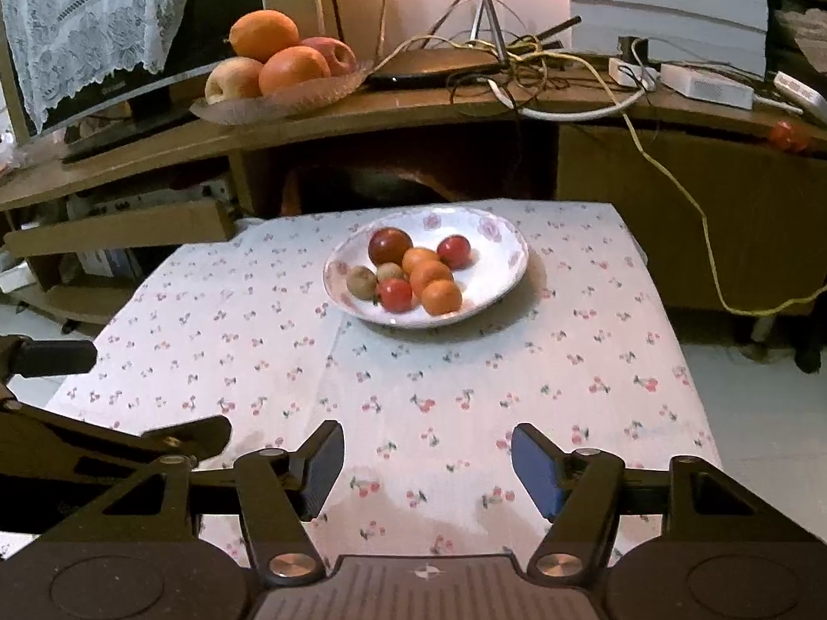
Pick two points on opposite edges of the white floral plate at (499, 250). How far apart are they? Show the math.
True size ~ 15.5 cm
Edges: (323, 281), (528, 254)
Apparent size = sqrt((528 - 323)**2 + (281 - 254)**2) = 207 px
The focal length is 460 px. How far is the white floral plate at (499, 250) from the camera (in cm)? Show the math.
Distance = focal length * true size / apparent size = 460 * 15.5 / 207 = 34.4 cm
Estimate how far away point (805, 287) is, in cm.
42.6
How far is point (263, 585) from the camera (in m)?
0.052
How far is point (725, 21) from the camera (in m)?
0.487
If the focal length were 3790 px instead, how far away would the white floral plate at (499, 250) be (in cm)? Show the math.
Distance = focal length * true size / apparent size = 3790 * 15.5 / 207 = 283.8 cm
